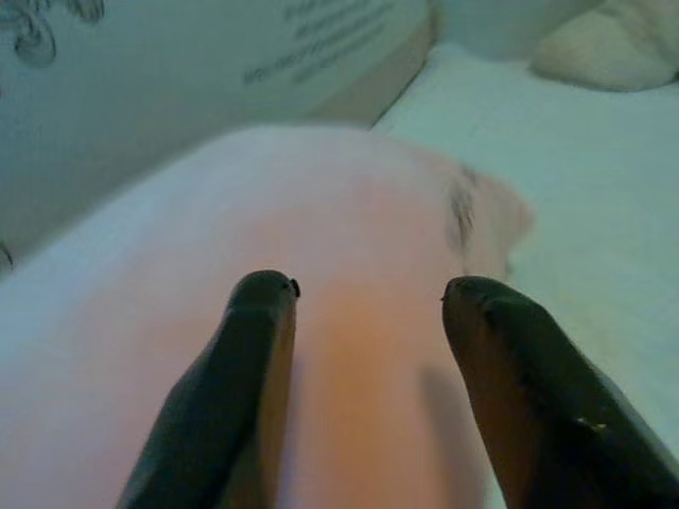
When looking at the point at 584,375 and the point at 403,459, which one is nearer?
the point at 584,375

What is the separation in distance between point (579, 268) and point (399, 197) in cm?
24.5

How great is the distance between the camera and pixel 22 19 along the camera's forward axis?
0.757 ft

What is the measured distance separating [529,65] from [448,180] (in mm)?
773

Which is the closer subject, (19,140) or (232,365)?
(232,365)

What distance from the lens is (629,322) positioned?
319 mm

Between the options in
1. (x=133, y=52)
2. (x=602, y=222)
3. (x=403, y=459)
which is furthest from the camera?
(x=602, y=222)

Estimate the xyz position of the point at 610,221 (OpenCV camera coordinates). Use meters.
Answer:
(0.267, -0.030, 0.425)

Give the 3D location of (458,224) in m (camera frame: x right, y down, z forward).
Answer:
(0.057, -0.013, 0.208)

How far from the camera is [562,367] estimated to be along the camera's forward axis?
65mm

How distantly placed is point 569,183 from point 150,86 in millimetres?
430

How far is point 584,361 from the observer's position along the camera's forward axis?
6.6 cm

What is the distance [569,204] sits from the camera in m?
0.45

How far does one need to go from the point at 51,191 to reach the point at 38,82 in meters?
0.06

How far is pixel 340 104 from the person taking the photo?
1.656ft

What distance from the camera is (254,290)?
0.288ft

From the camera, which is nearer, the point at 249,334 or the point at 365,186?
the point at 249,334

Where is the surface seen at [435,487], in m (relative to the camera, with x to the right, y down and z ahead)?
(0.022, 0.056, 0.101)

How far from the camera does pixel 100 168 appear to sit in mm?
269

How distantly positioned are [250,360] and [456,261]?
0.14 m

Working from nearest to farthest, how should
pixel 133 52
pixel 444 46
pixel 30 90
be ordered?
pixel 30 90, pixel 133 52, pixel 444 46

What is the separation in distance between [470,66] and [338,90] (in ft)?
1.59

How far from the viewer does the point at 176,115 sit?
0.31 meters
